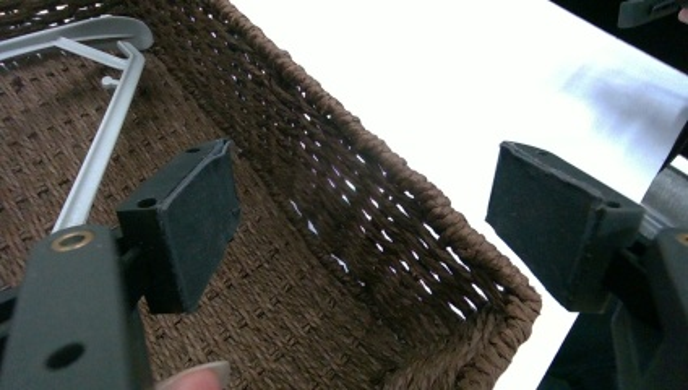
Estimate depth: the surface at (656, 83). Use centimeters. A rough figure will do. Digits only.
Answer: 46
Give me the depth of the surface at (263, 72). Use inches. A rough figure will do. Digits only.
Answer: 7
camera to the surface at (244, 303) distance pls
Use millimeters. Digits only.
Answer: 212
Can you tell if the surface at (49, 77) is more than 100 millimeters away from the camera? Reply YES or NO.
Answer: YES
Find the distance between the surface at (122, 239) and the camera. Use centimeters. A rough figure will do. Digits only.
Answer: 7
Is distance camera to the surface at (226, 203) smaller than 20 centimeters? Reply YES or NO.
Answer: YES
